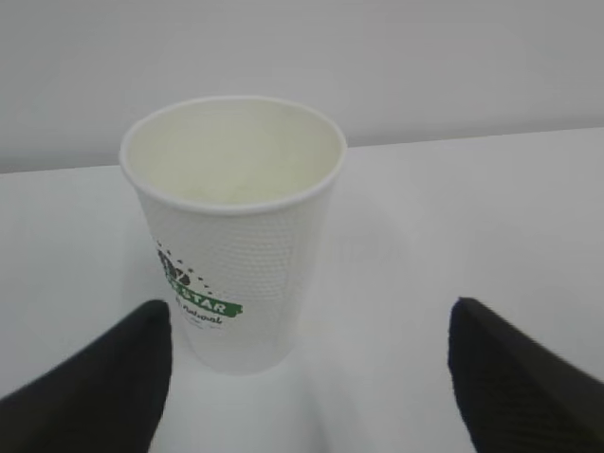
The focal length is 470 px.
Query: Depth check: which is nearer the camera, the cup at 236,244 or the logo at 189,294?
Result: the cup
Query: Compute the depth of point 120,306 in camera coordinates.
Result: 26.5 centimeters
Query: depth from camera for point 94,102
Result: 36.3 centimeters
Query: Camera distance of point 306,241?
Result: 18.2 centimeters
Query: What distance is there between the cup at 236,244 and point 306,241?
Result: 3.2 centimeters
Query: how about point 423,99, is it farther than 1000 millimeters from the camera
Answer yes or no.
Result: no
